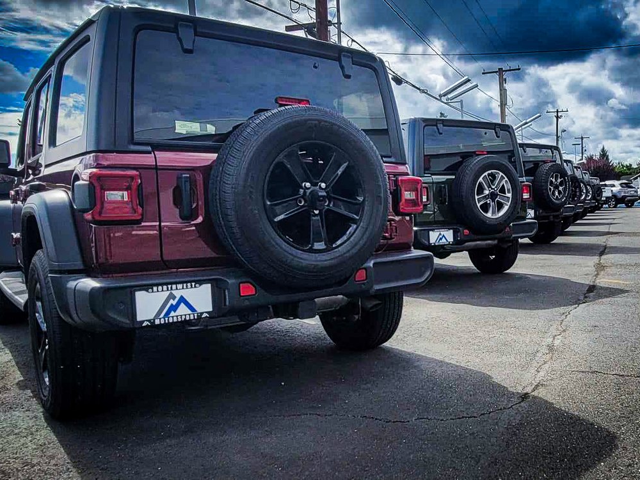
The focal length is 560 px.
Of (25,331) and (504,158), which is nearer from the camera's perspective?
(25,331)

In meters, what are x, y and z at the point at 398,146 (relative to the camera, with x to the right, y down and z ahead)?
(0.51, -0.61, 3.60)

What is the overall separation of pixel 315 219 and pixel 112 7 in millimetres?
1397

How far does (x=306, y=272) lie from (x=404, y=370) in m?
1.18

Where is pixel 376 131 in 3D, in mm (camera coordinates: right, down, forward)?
(360, -688, 3541)

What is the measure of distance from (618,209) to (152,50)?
35.1 m

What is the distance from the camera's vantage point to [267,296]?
2748mm

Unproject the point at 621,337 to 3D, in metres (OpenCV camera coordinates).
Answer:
(2.15, 0.70, 3.93)

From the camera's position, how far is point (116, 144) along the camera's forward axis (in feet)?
8.42

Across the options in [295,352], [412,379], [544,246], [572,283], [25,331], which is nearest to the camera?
[412,379]

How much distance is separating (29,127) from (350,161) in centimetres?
292

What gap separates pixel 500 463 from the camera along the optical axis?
87.0 inches

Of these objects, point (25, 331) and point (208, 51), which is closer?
point (208, 51)

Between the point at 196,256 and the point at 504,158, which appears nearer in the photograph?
the point at 196,256

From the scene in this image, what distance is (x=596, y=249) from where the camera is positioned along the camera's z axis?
998 cm

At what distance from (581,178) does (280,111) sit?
1652 centimetres

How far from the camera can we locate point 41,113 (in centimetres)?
395

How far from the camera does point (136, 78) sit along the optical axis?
269 cm

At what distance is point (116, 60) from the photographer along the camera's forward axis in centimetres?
264

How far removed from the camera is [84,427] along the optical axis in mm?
2824

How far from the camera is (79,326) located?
2515mm

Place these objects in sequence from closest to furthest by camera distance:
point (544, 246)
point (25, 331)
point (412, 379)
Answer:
point (412, 379) < point (25, 331) < point (544, 246)

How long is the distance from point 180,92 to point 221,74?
26cm
